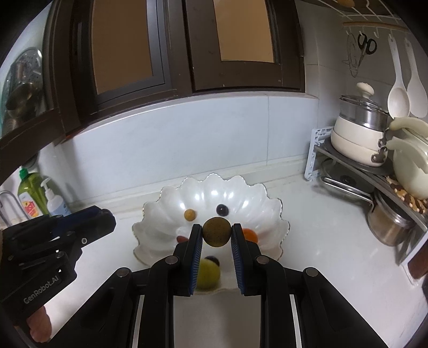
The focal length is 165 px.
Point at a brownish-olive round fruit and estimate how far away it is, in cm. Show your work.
Location: (216, 232)
Endpoints: (202, 232), (231, 232)
Span in pixels = 231 - 202 = 29 px
Real span ≈ 2.0 cm
Distance = focal length × real span / span in pixels = 165 × 2.0 / 29 = 11.4 cm
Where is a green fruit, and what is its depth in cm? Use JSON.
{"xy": [207, 271], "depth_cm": 21.1}
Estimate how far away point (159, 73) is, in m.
0.385
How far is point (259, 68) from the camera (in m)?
0.365
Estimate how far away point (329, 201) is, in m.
0.374
